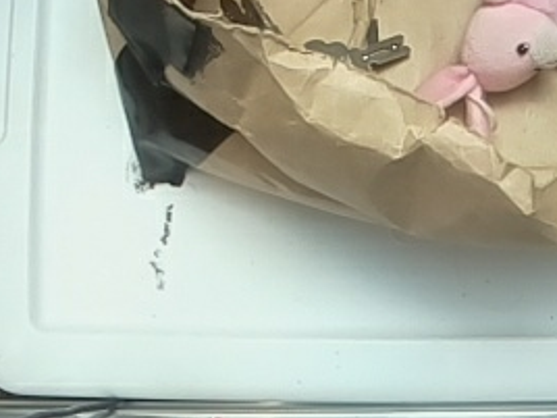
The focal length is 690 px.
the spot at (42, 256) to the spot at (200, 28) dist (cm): 16.3
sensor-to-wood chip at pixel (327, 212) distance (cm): Not in the image
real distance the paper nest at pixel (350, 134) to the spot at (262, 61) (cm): 2.9
